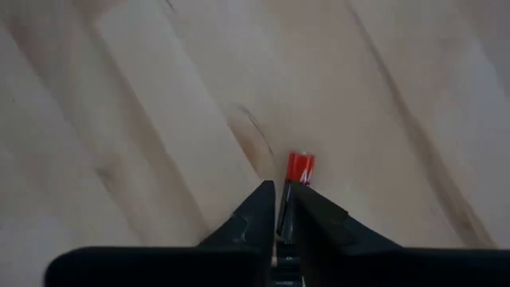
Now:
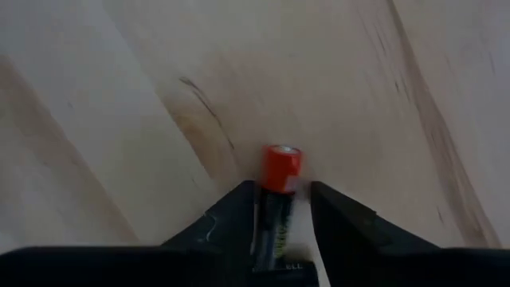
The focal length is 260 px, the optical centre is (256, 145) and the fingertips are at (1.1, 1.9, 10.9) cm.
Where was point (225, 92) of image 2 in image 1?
[268, 115]
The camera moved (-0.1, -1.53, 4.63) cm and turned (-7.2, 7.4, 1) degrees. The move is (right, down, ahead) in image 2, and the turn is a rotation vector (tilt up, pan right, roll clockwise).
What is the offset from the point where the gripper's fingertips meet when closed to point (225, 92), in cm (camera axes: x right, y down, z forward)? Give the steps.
In image 1: (268, 115)
Lens distortion: small
With the camera's turn undone = (268, 115) rotated by (7.2, -7.4, -1) degrees = (233, 81)
Parallax in y = 81 - 92 = -11 px
Pixels from centre = 81 - 145 = -64 px
Depth = (focal length * move down - pixels from centre * move ahead) / parallax = (260 * (-1.53) - (-64) * 4.63) / (-11) = (-397.8 - (-296.32)) / (-11) = -101.48 / (-11) = 9.2 cm
Right of the camera = (x - centre x) * depth / focal length = (225 - 256) * 9.2 / 260 = -1.1 cm
Down from the camera = (y - centre y) * depth / focal length = (92 - 145) * 9.2 / 260 = -1.9 cm
From the fingertips = (right, down, depth) - fingertips = (-1.1, -1.9, 9.2) - (1.1, 1.9, 10.9) = (-2.2, -3.8, -1.7) cm
Between the fingers? no
